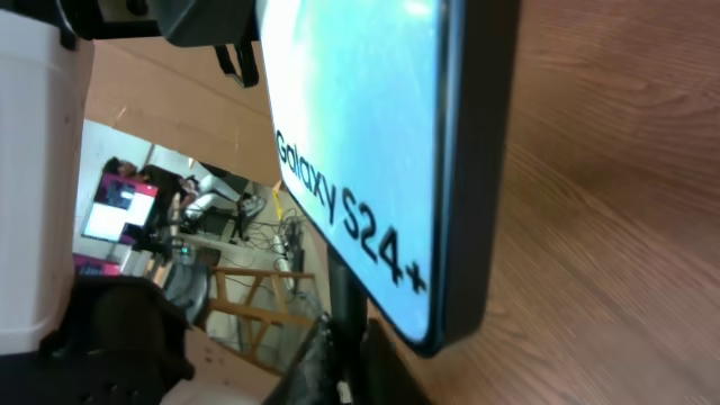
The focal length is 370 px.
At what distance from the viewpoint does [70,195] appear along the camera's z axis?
7.98 inches

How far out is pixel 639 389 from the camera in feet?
1.01

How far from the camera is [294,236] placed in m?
2.76

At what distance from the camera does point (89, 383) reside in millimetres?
214

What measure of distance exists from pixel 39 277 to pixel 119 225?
254.5cm

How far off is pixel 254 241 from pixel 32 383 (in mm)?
3163

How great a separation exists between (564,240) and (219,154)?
0.62 metres

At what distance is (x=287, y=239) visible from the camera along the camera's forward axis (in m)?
2.83

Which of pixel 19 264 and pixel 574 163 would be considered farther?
pixel 574 163

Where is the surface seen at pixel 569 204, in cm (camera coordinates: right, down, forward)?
(23.8, 0.4, 40.4)

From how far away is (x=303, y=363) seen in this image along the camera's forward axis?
0.07 m

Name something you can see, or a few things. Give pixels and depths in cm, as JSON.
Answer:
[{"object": "phone", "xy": [360, 147], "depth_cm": 5.2}]

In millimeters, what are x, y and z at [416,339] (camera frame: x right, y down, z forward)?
(8, 18, 48)

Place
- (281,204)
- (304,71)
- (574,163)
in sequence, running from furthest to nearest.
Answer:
(281,204), (574,163), (304,71)

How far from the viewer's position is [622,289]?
34.0cm

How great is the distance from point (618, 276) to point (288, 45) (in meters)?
0.40

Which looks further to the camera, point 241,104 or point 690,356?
point 241,104

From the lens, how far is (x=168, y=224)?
2.24 m
